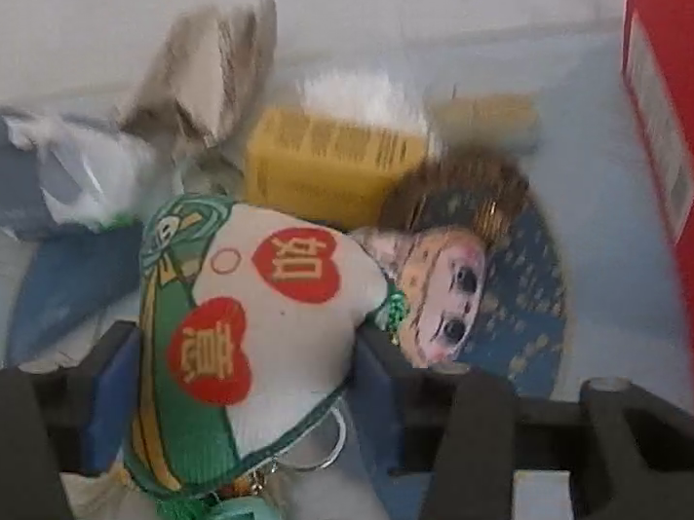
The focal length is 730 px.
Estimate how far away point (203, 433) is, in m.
0.134
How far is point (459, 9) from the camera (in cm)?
38.4
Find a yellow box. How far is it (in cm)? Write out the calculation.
Position in the image: (315, 168)
Edge pixels: (246, 153), (394, 184)
Apparent size = sqrt((394 - 246)^2 + (184 - 153)^2) = 151 px
Real size: about 6.0 cm
Distance = focal length * real size / apparent size = 730 * 6.0 / 151 = 29.0 cm
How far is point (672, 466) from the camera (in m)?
0.073
